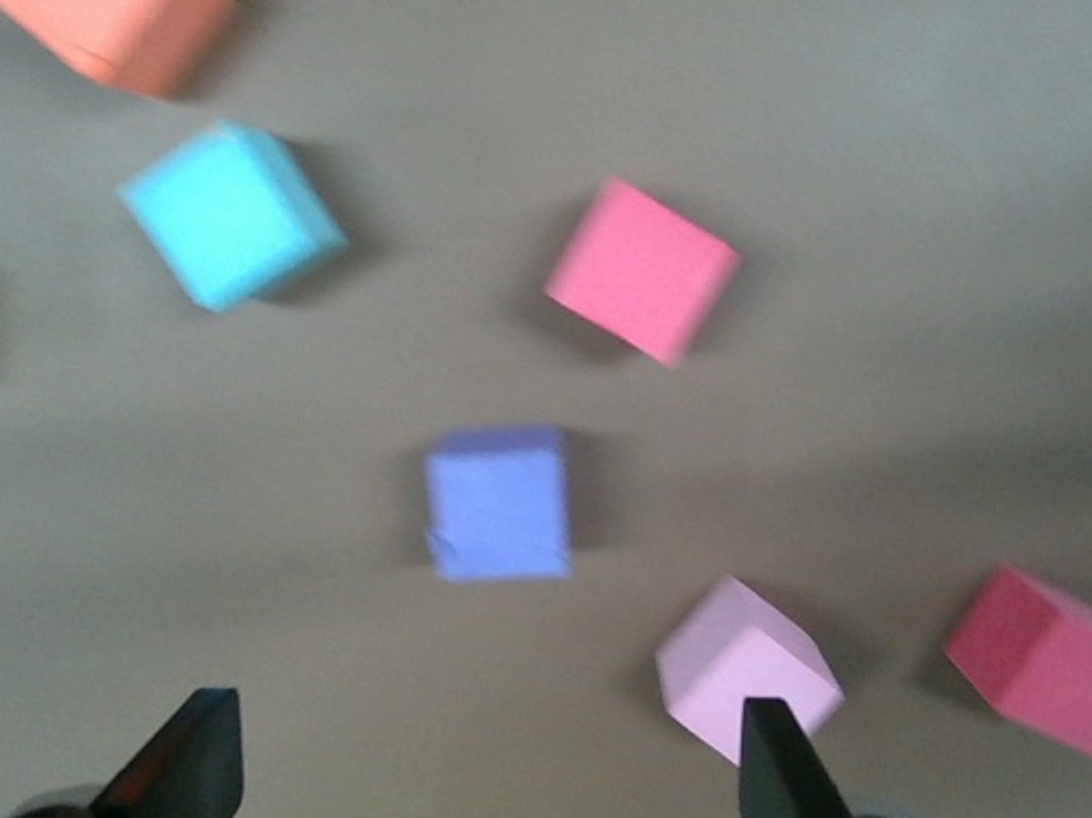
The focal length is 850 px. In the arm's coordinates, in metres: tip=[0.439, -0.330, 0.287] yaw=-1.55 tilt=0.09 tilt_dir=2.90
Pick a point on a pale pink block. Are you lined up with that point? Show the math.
Pale pink block: at (737, 650)
Spot straight below the gripper: (536, 462)
Gap right in the picture ≈ 0.095 m
Gap up in the picture ≈ -0.094 m
Picture right, in the arm's axes = (cos(yaw), sin(yaw)) = (cos(-1.55), sin(-1.55)) = (0.021, -1.000)
Picture up, in the arm's axes = (-sin(yaw), cos(yaw)) = (1.000, 0.021)
Move = gap right × picture right + gap up × picture up = 0.095 × (0.021, -1.000) + (-0.094) × (1.000, 0.021) = (-0.092, -0.097) m
Goal = tip + move = (0.439, -0.330) + (-0.092, -0.097) = (0.347, -0.427) m
Distance to move = √((-0.092)² + (-0.097)²) = 0.134 m
Lined up (within 0.02 m)? 0.134 ≥ 0.02, so no
